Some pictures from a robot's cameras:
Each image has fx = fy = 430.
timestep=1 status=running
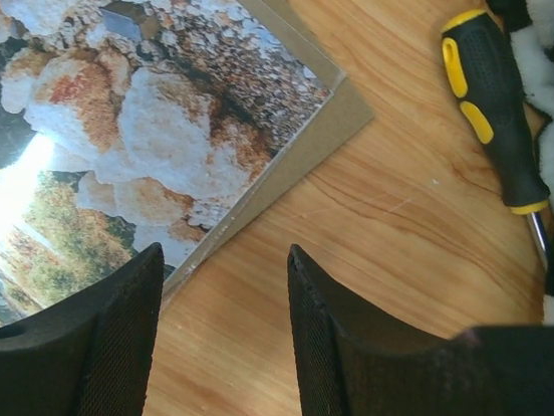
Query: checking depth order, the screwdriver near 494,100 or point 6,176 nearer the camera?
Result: point 6,176
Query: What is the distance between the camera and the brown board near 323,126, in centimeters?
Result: 21.7
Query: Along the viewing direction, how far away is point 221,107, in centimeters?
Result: 20.6
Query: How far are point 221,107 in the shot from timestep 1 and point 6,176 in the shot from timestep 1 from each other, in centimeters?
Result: 10.4
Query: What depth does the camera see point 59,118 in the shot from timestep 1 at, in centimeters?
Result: 18.9
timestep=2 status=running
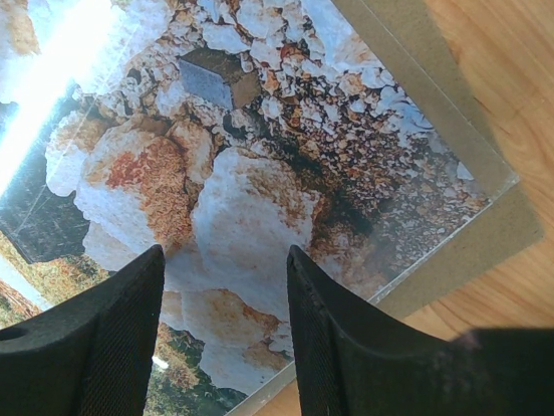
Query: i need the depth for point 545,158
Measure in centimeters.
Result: 15.4
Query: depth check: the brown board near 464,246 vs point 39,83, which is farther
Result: brown board near 464,246
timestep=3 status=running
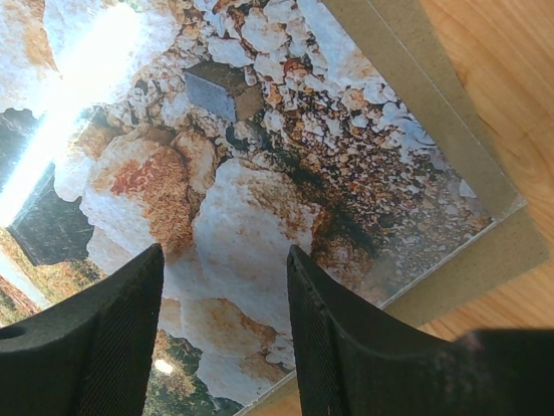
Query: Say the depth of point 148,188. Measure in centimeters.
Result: 14.8
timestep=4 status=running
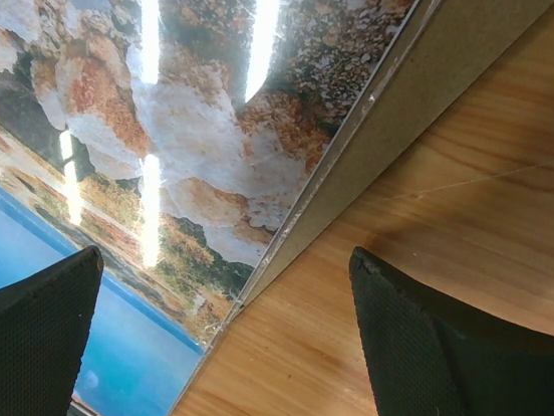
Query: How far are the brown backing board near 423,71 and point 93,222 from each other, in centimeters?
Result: 16.7
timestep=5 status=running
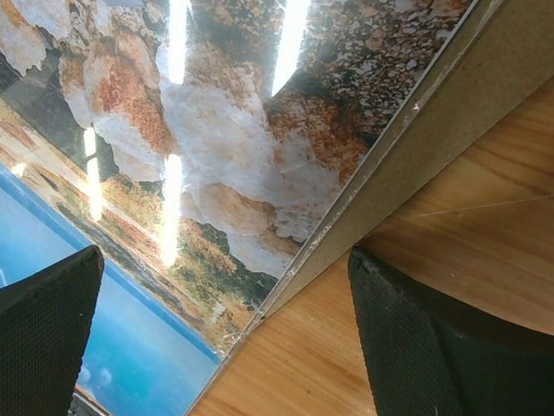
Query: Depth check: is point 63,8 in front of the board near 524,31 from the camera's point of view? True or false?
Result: False.
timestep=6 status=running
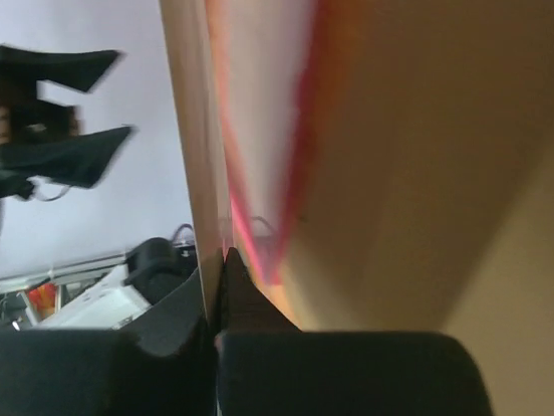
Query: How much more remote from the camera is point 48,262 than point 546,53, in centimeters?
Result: 78.4
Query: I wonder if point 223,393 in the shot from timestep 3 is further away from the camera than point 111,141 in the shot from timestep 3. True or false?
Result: True.
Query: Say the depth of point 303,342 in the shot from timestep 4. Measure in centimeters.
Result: 20.2
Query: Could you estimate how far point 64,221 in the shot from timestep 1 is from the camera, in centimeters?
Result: 19.1
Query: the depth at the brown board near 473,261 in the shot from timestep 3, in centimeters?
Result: 15.7
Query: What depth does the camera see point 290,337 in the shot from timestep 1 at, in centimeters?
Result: 21.5
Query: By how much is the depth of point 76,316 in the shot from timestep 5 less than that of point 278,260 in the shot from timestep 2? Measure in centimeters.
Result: 3.6
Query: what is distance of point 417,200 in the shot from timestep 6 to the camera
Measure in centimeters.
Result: 20.7
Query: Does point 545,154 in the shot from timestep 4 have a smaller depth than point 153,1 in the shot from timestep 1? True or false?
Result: True.
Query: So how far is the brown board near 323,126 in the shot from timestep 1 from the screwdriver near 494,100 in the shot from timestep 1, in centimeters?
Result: 8.2
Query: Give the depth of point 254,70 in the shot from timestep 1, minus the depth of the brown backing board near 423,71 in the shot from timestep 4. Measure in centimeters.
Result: 9.8
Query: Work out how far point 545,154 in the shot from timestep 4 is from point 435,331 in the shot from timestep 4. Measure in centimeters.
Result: 5.9
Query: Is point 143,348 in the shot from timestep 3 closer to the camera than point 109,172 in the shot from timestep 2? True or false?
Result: True.
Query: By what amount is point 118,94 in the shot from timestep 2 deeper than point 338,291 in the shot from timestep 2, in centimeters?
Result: 3.4
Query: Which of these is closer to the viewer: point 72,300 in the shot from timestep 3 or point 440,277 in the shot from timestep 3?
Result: point 72,300 in the shot from timestep 3
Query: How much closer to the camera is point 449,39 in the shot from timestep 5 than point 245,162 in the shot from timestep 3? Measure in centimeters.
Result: 4.6
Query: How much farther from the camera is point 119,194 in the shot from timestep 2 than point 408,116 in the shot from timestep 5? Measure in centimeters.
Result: 3.2
